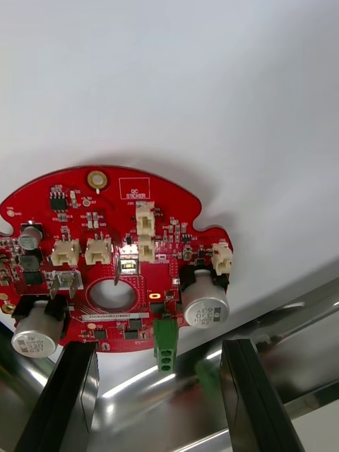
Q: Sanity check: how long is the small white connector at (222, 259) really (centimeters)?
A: roughly 1.1 centimeters
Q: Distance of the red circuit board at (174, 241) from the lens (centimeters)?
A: roughly 9.8 centimeters
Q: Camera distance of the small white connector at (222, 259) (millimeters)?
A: roughly 97 millimeters
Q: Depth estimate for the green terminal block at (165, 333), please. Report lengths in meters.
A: roughly 0.114 meters
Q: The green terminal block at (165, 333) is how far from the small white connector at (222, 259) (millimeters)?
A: roughly 42 millimeters
